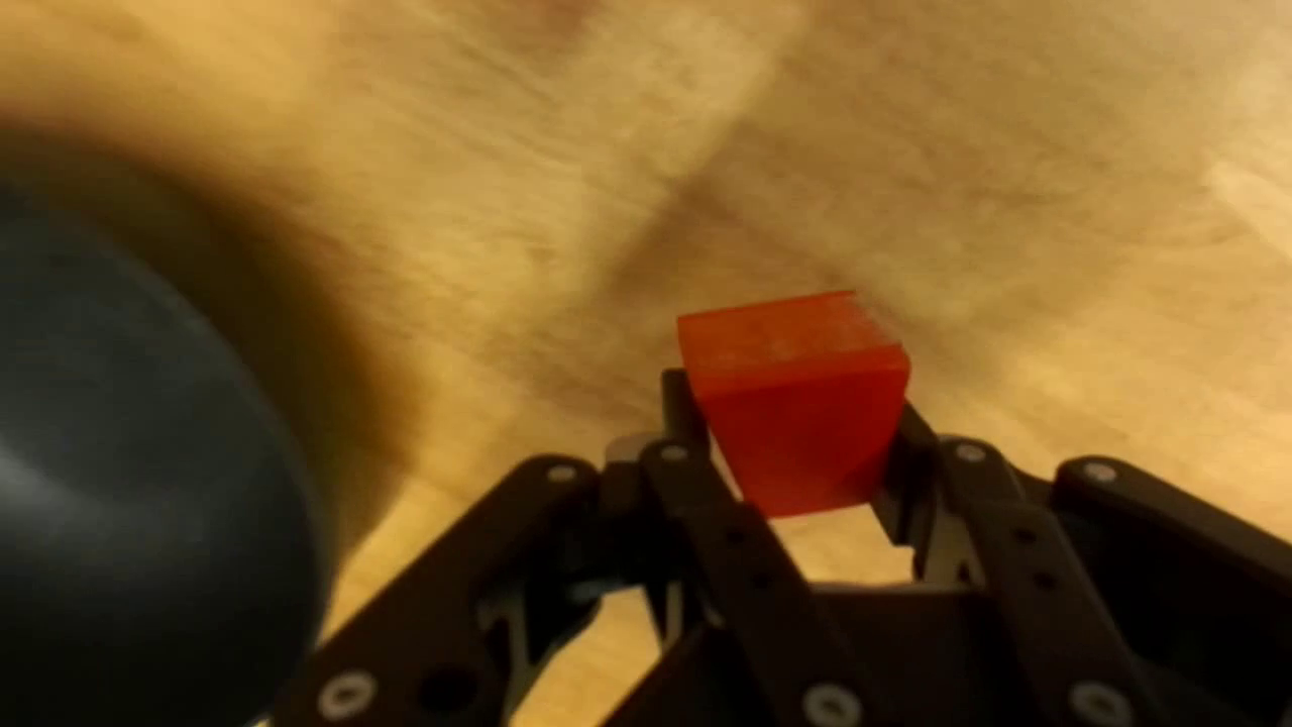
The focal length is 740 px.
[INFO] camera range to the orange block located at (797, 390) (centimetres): 13.6
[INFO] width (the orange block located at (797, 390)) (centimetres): 3.7
